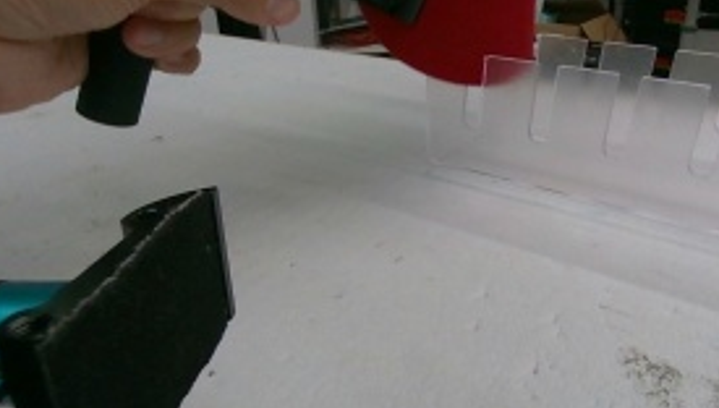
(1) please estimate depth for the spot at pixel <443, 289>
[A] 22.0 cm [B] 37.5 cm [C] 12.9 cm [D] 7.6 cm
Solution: [A]
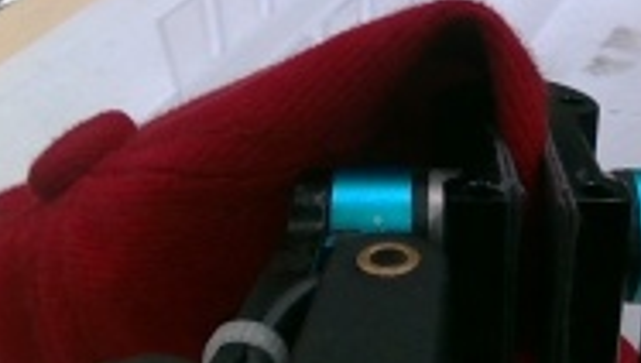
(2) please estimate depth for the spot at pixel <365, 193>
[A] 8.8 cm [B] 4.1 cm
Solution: [A]
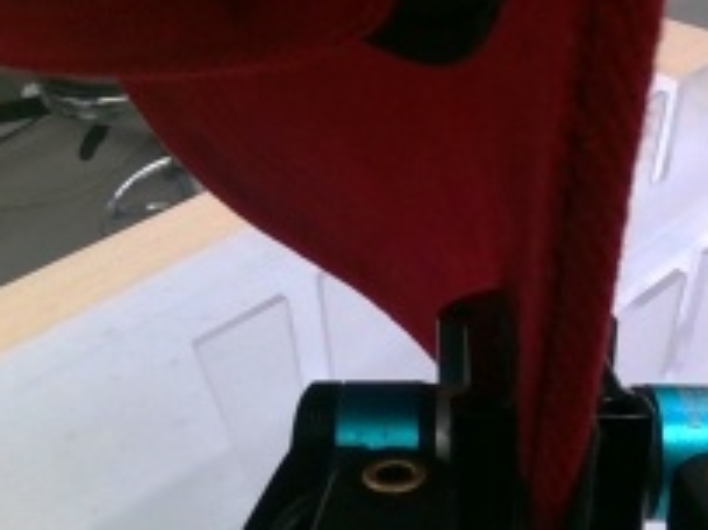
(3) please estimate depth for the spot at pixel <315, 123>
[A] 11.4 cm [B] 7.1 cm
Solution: [A]
